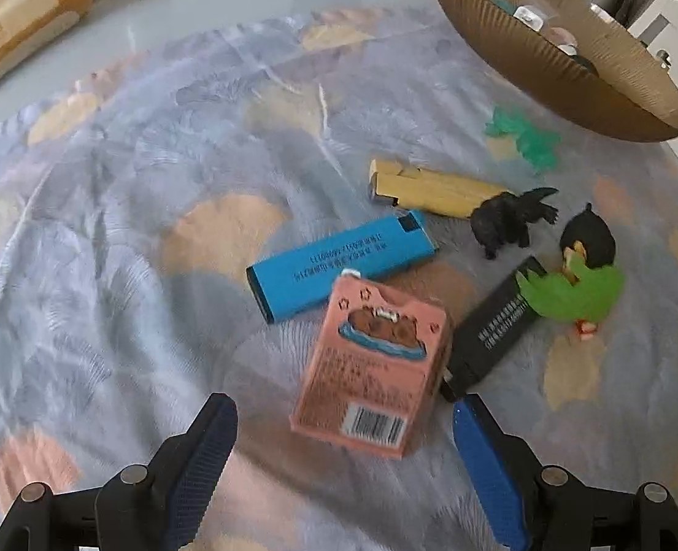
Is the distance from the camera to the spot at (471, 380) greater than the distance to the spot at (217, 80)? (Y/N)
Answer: N
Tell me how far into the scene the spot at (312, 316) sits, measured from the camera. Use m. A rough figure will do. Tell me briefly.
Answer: From the lens, the spot at (312, 316) is about 0.15 m away.
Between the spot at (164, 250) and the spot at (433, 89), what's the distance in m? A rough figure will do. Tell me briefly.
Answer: The spot at (164, 250) and the spot at (433, 89) are 0.19 m apart.
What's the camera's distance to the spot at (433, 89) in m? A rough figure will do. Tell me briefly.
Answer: From the viewpoint of this photo, the spot at (433, 89) is 0.22 m away.
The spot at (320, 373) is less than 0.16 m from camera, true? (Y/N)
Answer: Y
